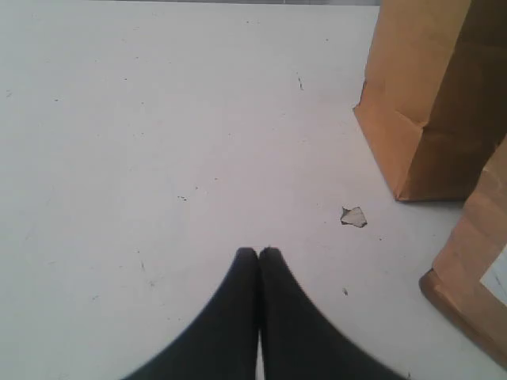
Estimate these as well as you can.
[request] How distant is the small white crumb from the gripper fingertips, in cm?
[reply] 21.0 cm
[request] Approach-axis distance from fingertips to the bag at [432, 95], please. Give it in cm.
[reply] 15.0 cm
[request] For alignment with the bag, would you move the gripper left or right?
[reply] right
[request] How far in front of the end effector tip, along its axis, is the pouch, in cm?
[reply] 8.5 cm
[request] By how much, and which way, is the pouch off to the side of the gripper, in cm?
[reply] right by 12.1 cm
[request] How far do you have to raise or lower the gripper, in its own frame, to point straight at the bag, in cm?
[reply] up by 3.0 cm
